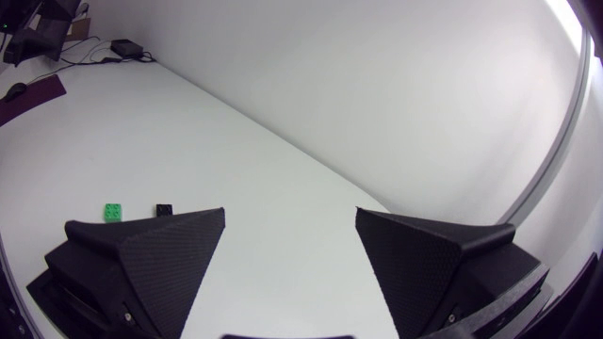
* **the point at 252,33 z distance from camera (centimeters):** 65.1
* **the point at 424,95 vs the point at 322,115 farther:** point at 322,115
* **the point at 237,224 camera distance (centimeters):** 40.0
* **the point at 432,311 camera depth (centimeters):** 4.5
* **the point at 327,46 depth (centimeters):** 59.5
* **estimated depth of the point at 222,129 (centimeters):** 64.2
